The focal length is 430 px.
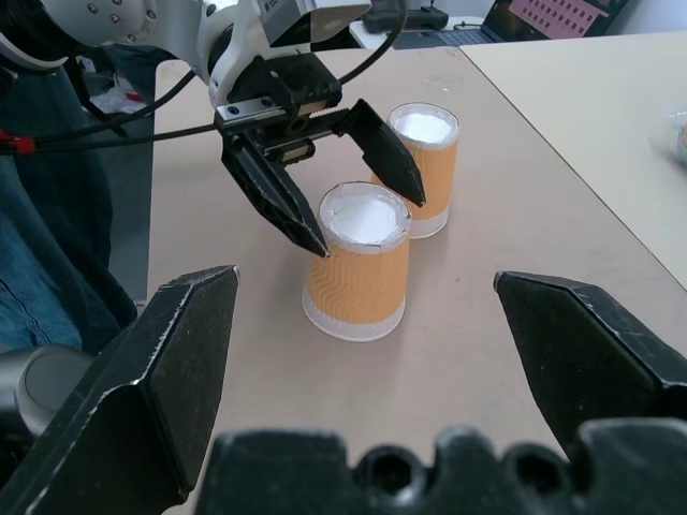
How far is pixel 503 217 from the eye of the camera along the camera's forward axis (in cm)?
36.4

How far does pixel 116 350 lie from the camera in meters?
0.06

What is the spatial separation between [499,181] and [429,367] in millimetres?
210

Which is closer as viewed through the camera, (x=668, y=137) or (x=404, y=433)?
(x=404, y=433)

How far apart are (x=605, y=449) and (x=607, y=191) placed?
42.0 centimetres

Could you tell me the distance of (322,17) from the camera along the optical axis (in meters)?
0.19

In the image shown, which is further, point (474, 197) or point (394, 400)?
point (474, 197)

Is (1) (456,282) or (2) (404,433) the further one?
(1) (456,282)

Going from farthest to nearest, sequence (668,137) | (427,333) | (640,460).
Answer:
(668,137)
(427,333)
(640,460)

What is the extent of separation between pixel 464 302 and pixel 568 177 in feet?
0.66

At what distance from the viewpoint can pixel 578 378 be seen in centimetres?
7.3

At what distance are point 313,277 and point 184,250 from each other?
0.11 m

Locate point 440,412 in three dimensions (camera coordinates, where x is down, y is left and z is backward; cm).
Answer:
(9.2, -6.0, -24.7)

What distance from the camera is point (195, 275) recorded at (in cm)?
8.6

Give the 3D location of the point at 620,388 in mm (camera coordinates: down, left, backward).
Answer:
(20, -42, -63)

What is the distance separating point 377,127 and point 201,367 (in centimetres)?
21.3

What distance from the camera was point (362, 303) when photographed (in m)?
0.25

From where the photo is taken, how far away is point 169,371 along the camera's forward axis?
0.06 m

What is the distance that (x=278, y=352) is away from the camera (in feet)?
0.86

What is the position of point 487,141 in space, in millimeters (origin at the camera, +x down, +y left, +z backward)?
(-117, -155, -440)

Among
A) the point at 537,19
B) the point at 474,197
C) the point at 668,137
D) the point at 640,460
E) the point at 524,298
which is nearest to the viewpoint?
the point at 640,460

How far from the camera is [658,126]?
47.8 cm

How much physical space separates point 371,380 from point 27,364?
0.26 meters
